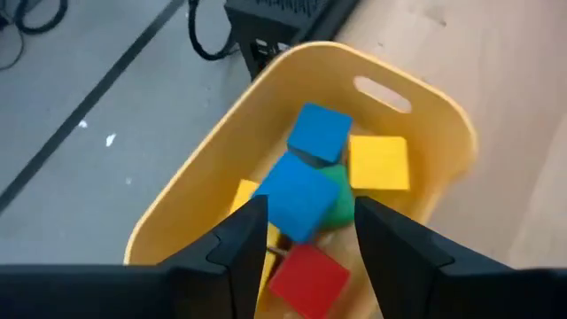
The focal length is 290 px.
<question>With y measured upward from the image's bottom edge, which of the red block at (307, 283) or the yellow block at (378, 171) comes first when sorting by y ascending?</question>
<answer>The red block</answer>
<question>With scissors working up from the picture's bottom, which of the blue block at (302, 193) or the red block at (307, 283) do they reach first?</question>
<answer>The red block</answer>
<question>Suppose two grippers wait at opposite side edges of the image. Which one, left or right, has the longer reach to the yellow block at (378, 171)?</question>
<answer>Left</answer>
